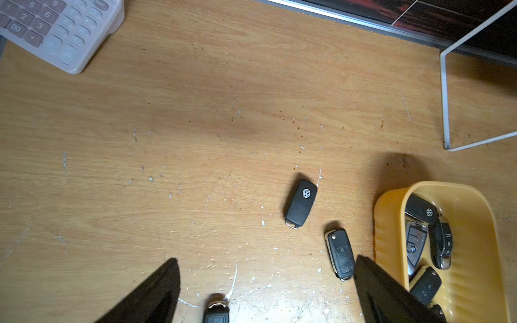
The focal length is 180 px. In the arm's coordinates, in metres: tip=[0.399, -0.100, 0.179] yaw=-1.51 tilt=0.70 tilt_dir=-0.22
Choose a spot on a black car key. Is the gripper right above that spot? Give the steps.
Black car key: at (336, 237)
Spot straight below the gripper: (238, 225)
Offset right in the image ≈ 0.142 m
Offset up in the image ≈ -0.018 m
Image right, in the arm's axes = (cos(yaw), sin(yaw)) = (cos(-1.51), sin(-1.51)) = (0.061, -0.998)
Image up, in the arm's axes = (-sin(yaw), cos(yaw)) = (0.998, 0.061)
Move = offset right · image right + offset up · image up = 0.142 · (0.061, -0.998) + (-0.018) · (0.998, 0.061) = (-0.009, -0.143) m
Target = tip + move = (0.399, -0.100) + (-0.009, -0.143) = (0.390, -0.243) m
Distance to move = √((-0.009)² + (-0.143)²) = 0.143 m
Lined up (within 0.02 m)? 0.143 ≥ 0.02, so no
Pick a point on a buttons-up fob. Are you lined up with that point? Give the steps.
Buttons-up fob: at (426, 283)
Spot straight below the gripper: (238, 225)
Offset right in the image ≈ 0.292 m
Offset up in the image ≈ -0.088 m
Image right, in the arm's axes = (cos(yaw), sin(yaw)) = (cos(-1.51), sin(-1.51)) = (0.061, -0.998)
Image up, in the arm's axes = (-sin(yaw), cos(yaw)) = (0.998, 0.061)
Move = offset right · image right + offset up · image up = 0.292 · (0.061, -0.998) + (-0.088) · (0.998, 0.061) = (-0.070, -0.297) m
Target = tip + move = (0.399, -0.100) + (-0.070, -0.297) = (0.329, -0.397) m
Distance to move = √((-0.070)² + (-0.297)²) = 0.305 m
Lined up (within 0.02 m)? 0.305 ≥ 0.02, so no
